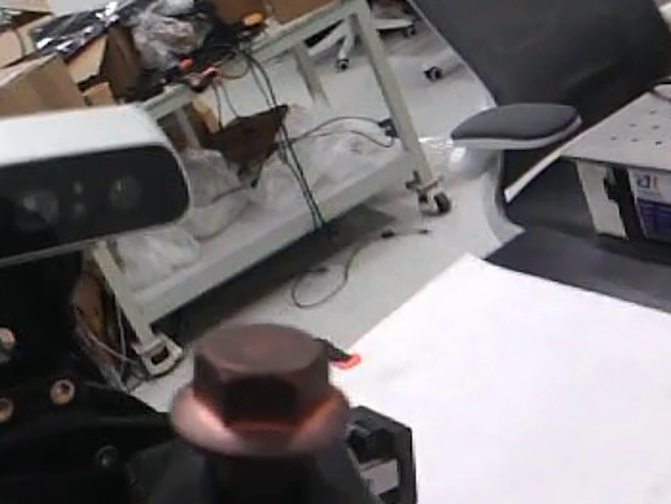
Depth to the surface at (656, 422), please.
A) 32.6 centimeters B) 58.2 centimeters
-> B
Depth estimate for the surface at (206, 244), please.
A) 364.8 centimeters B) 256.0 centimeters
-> B
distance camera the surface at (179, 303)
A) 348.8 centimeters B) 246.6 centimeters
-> B
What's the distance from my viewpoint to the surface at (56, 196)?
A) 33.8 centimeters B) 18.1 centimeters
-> B
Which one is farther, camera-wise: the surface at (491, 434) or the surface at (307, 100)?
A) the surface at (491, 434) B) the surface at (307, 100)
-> B
